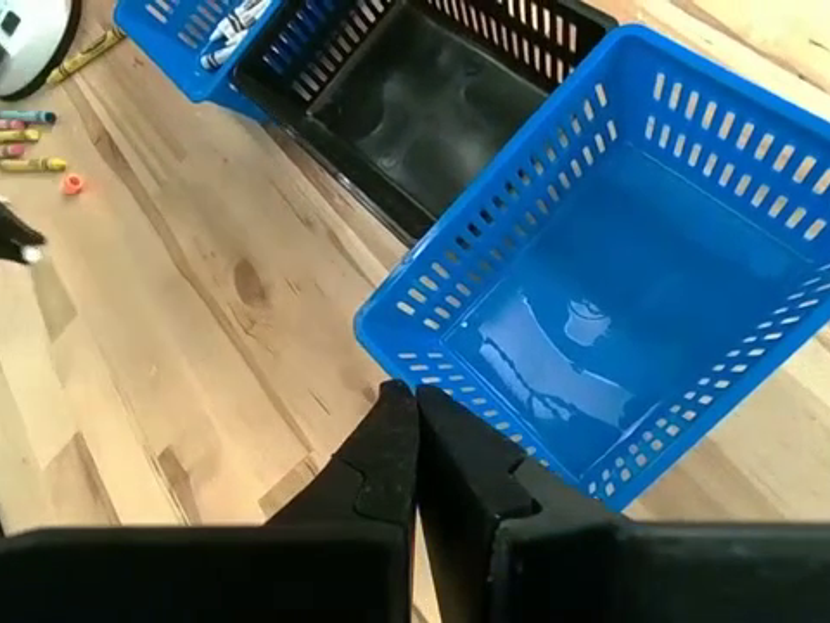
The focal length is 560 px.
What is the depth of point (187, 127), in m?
0.373
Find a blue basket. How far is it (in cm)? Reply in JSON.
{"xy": [680, 218], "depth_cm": 22.9}
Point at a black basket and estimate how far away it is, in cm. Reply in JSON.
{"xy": [403, 83], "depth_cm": 30.1}
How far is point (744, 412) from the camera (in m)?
0.209
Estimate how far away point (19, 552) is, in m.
0.034
